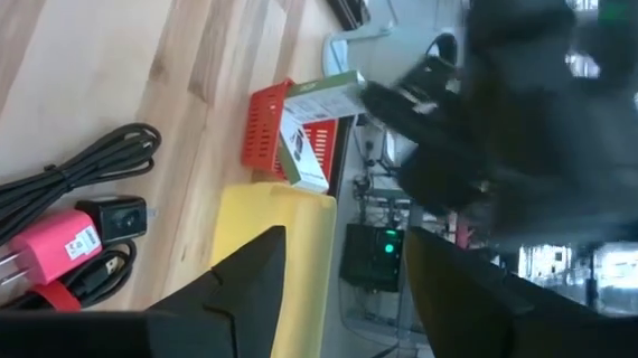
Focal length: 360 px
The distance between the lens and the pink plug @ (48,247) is 22 cm.
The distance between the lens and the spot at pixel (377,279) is 289 cm.
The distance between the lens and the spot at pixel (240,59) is 42 cm.
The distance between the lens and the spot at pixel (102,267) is 26 cm.
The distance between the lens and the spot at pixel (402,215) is 332 cm.
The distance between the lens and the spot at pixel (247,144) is 43 cm.
